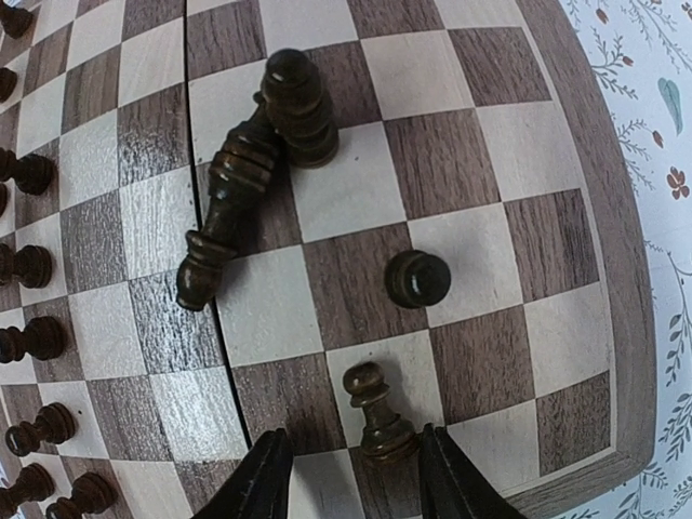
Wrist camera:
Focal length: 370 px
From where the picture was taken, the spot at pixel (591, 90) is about 103 millimetres away.
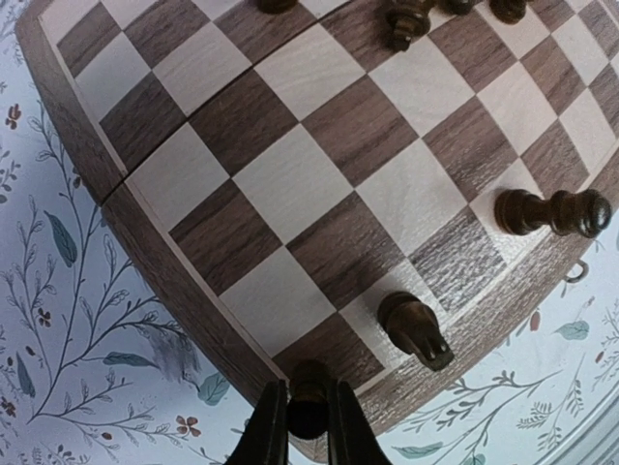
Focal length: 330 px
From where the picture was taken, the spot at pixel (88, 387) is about 146 millimetres away.
